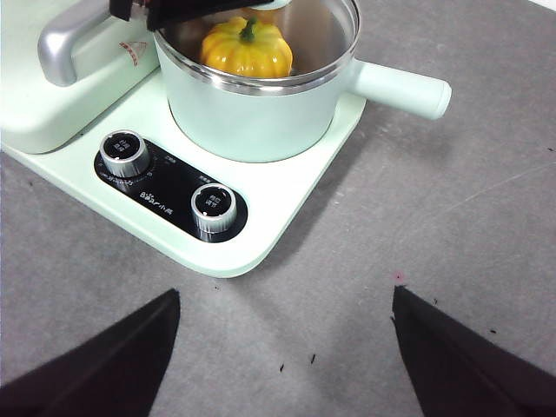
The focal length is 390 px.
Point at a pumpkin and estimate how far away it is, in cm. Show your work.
Location: (248, 49)
Edge pixels: (201, 43), (291, 50)
Apparent size = sqrt((291 - 201)^2 + (50 - 43)^2) = 90 px
Real size: about 7.7 cm
Distance = focal length * real size / apparent size = 390 * 7.7 / 90 = 33.4 cm
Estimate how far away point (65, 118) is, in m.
0.309
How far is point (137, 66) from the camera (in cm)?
35.0
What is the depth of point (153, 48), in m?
0.356
